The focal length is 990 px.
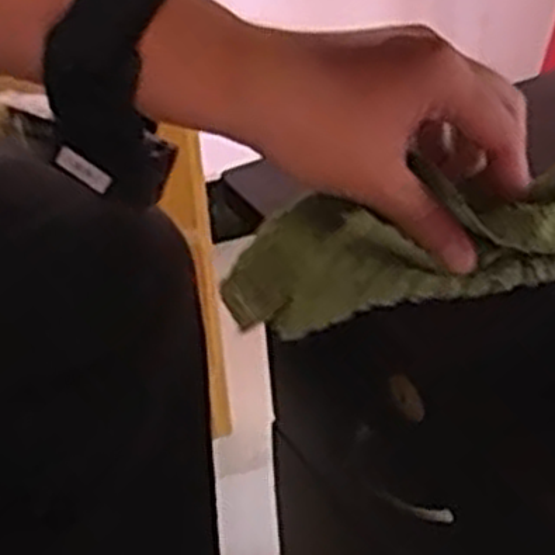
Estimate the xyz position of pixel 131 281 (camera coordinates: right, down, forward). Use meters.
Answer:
(-0.078, 0.003, 0.546)

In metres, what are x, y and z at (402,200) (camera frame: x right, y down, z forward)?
(0.053, -0.033, 0.420)

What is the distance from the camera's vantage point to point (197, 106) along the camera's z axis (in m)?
0.41

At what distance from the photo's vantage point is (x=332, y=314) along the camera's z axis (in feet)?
1.38

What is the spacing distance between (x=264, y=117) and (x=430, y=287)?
0.321 ft

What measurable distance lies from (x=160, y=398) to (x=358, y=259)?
188 mm

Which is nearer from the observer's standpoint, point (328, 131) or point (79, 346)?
point (328, 131)

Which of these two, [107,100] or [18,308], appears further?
[18,308]

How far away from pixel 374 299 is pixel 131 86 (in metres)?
0.13

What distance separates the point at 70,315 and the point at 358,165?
0.20m

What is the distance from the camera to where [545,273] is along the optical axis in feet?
1.37

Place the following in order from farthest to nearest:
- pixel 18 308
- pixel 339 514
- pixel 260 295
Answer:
1. pixel 339 514
2. pixel 18 308
3. pixel 260 295

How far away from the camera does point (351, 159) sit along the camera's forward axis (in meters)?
0.41

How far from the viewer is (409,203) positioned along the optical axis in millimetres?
421

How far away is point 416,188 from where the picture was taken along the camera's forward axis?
16.69 inches

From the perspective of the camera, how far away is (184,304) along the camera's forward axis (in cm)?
57.0

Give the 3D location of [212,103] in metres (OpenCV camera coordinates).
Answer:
(-0.025, -0.070, 0.409)

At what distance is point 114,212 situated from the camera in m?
0.54

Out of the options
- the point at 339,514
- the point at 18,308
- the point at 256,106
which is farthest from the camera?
the point at 339,514

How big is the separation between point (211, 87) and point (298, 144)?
0.04 m

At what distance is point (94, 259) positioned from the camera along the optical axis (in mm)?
537

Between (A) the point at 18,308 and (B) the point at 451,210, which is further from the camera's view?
(A) the point at 18,308

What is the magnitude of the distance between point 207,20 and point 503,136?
13.1cm
